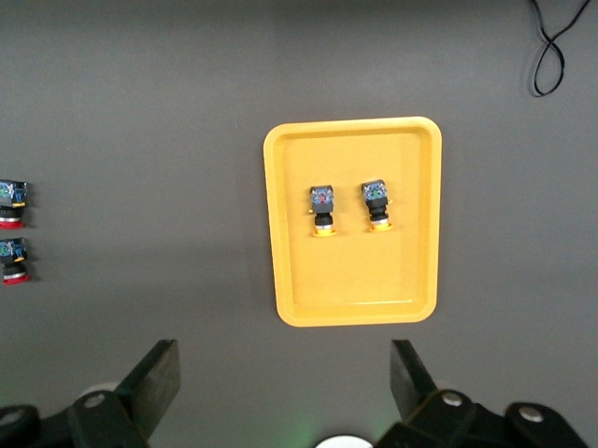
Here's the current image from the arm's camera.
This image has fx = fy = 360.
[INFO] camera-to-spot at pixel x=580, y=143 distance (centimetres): 55.6
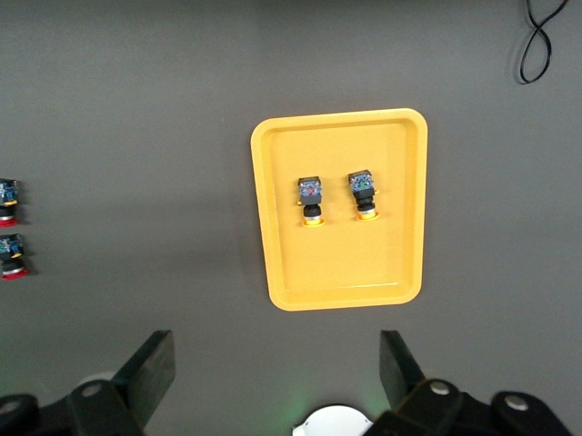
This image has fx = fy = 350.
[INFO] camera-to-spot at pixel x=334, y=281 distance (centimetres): 64.2
